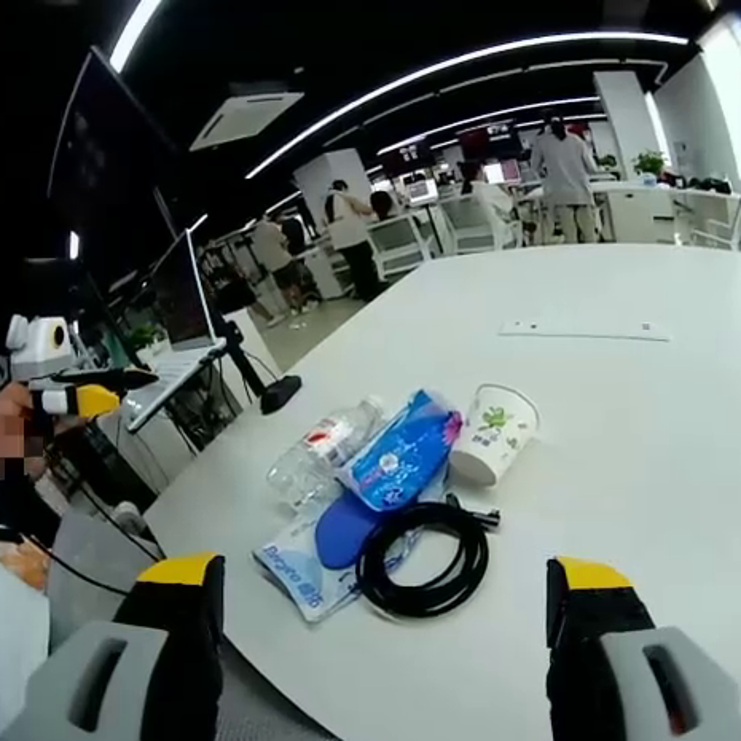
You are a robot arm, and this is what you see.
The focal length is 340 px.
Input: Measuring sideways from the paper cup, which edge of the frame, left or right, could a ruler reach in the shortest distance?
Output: right
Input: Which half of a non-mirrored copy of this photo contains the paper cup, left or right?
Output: right
